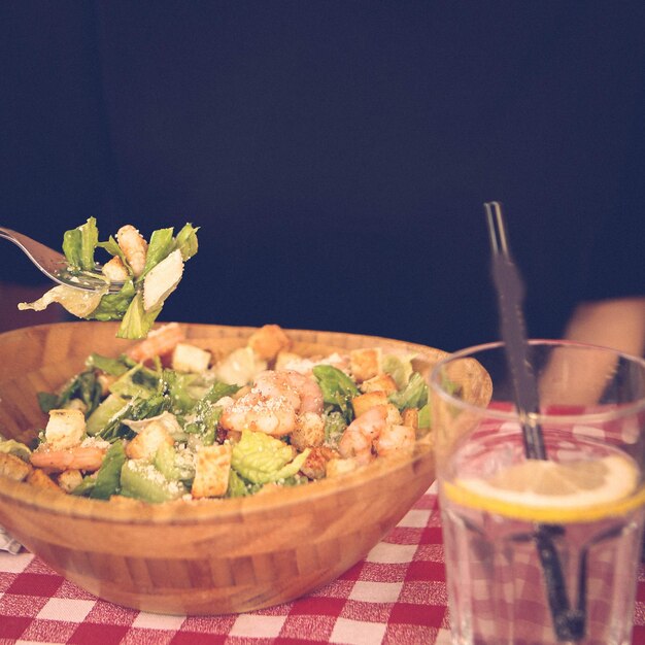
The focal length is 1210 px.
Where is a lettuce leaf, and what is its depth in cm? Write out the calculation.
Pixel: (265, 457)
Edge pixels: (231, 453), (302, 464)
Apparent size = √((302 - 231)² + (464 - 453)²) = 72 px
Physical size ≈ 3.6 cm
Depth = focal length · physical size / apparent size = 1210 · 3.6 / 72 = 60.5 cm
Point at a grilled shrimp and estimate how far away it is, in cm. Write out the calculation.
Pixel: (274, 404)
Edge pixels: (219, 422), (319, 387)
Apparent size = √((319 - 219)² + (422 - 387)²) = 106 px
Physical size ≈ 5.7 cm
Depth = focal length · physical size / apparent size = 1210 · 5.7 / 106 = 65.1 cm
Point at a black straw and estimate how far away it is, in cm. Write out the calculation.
Pixel: (528, 415)
Edge pixels: (490, 202), (568, 638)
Apparent size = √((568 - 490)² + (638 - 202)²) = 443 px
Physical size ≈ 18.1 cm
Depth = focal length · physical size / apparent size = 1210 · 18.1 / 443 = 49.4 cm
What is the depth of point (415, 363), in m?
0.723
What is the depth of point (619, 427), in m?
0.484
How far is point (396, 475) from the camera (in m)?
0.555
